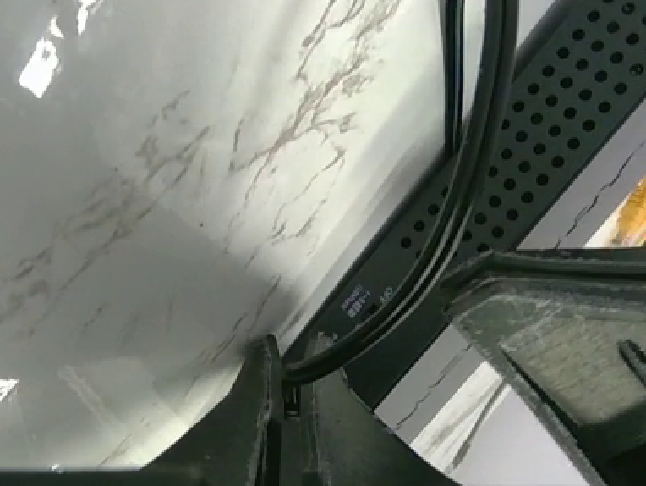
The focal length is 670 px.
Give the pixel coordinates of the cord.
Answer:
(481, 58)

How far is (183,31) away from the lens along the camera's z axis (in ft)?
0.25

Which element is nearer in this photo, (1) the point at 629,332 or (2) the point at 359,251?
(1) the point at 629,332

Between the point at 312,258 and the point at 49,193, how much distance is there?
0.07m

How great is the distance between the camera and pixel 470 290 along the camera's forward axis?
0.424 ft

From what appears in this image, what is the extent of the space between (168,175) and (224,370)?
0.07m

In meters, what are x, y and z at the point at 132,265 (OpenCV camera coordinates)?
(-0.028, 0.003, 0.097)

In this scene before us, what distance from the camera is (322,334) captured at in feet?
0.51

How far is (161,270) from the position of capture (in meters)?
0.10

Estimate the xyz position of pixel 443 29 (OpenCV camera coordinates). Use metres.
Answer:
(0.022, -0.039, 0.124)

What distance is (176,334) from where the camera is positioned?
0.12 metres

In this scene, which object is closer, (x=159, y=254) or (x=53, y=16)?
(x=53, y=16)

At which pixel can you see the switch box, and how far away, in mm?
(596, 77), 148 mm

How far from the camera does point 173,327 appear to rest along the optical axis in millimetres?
117

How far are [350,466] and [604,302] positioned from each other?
0.239 feet

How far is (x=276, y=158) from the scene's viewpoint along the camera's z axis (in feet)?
0.35

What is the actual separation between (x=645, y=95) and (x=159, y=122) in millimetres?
110

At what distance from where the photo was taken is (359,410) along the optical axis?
0.10m

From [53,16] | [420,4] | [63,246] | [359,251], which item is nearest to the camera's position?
[53,16]
